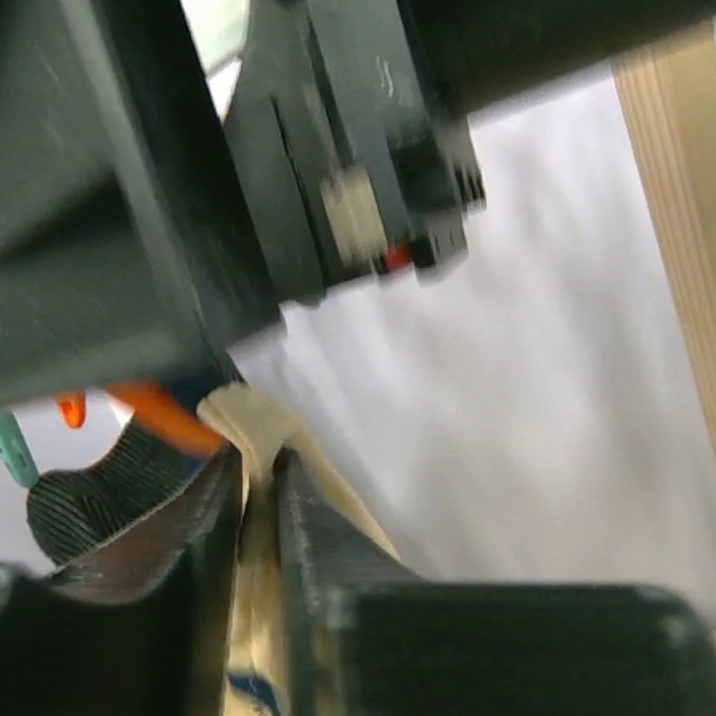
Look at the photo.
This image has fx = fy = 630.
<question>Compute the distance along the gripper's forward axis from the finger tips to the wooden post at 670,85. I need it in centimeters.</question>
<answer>13.2 cm.</answer>
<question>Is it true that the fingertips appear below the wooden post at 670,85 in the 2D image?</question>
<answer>Yes.</answer>
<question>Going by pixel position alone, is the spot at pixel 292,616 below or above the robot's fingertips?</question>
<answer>Below.</answer>
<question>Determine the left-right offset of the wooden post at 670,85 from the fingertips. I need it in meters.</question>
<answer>Right by 0.134 m.</answer>
